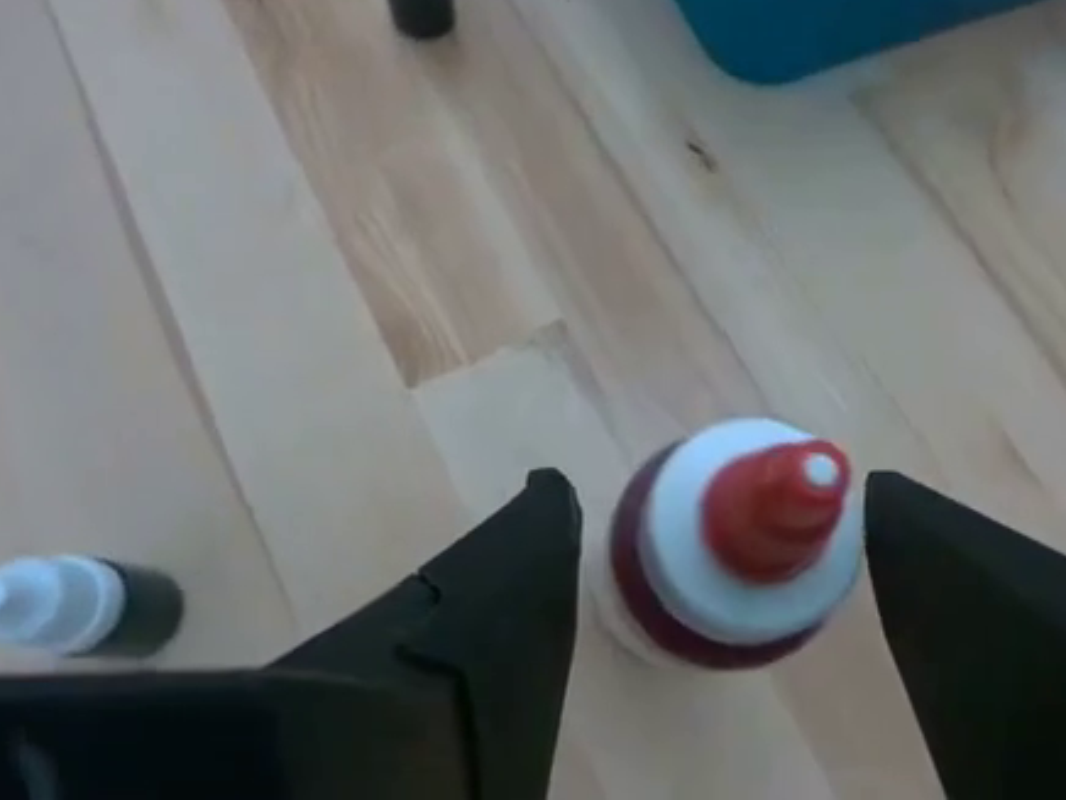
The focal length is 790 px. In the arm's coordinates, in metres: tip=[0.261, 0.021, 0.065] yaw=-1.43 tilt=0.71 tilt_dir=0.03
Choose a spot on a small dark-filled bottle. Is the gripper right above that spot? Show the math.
Small dark-filled bottle: pixel (81, 610)
Going straight down, the gripper lands at: (725, 499)
Offset right in the image ≈ -0.109 m
Offset up in the image ≈ -0.013 m
Image right, in the arm's axes = (cos(yaw), sin(yaw)) = (cos(-1.43), sin(-1.43)) = (0.140, -0.990)
Image up, in the arm's axes = (-sin(yaw), cos(yaw)) = (0.990, 0.140)
Move = offset right * image right + offset up * image up = -0.109 * (0.140, -0.990) + (-0.013) * (0.990, 0.140) = (-0.028, 0.106) m
New position = tip + move = (0.261, 0.021) + (-0.028, 0.106) = (0.233, 0.127) m
Length of the move = sqrt((-0.028)^2 + 0.106^2) = 0.110 m
Lined up (within 0.02 m)? 0.110 >= 0.02, so no
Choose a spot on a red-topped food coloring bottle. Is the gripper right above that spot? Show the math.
Red-topped food coloring bottle: pixel (737, 541)
Going straight down, the gripper lands at: (725, 499)
Offset right in the image ≈ -0.003 m
Offset up in the image ≈ -0.009 m
Image right, in the arm's axes = (cos(yaw), sin(yaw)) = (cos(-1.43), sin(-1.43)) = (0.140, -0.990)
Image up, in the arm's axes = (-sin(yaw), cos(yaw)) = (0.990, 0.140)
Move = offset right * image right + offset up * image up = -0.003 * (0.140, -0.990) + (-0.009) * (0.990, 0.140) = (-0.009, 0.002) m
New position = tip + move = (0.261, 0.021) + (-0.009, 0.002) = (0.252, 0.023) m
Length of the move = sqrt((-0.009)^2 + 0.002^2) = 0.009 m
Lined up (within 0.02 m)? 0.009 < 0.02, so yes
